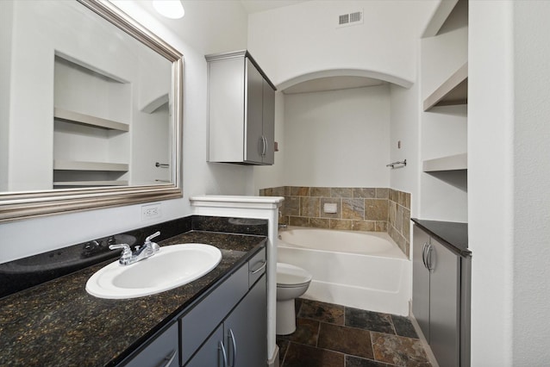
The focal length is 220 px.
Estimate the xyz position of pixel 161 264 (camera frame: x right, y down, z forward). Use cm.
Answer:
(-55, 40, 109)

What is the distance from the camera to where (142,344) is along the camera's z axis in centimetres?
54

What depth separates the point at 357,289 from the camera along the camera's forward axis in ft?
7.49

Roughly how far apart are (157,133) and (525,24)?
1.76 meters

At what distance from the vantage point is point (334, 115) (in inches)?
137

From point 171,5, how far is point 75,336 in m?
1.59

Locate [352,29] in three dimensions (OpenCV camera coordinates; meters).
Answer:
(0.77, -1.55, 2.26)

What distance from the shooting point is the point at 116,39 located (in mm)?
1087

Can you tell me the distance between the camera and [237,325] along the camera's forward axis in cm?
102

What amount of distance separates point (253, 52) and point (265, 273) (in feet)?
7.84

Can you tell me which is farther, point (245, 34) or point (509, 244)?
point (245, 34)

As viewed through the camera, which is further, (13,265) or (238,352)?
(238,352)

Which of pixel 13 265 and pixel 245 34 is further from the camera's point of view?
pixel 245 34

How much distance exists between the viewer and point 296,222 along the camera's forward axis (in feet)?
11.7

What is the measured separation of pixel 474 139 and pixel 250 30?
2.48 m

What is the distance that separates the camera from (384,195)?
126 inches

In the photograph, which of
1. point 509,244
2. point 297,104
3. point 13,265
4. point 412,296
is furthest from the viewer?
point 297,104

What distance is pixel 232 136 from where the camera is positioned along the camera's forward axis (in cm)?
172

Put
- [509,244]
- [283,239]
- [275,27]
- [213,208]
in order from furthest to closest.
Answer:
1. [283,239]
2. [275,27]
3. [213,208]
4. [509,244]

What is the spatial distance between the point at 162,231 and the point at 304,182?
8.50 feet

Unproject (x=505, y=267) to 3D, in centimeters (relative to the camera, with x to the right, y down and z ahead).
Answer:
(92, 34, 89)

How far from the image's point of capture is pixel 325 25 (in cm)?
233

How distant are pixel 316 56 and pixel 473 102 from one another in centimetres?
161
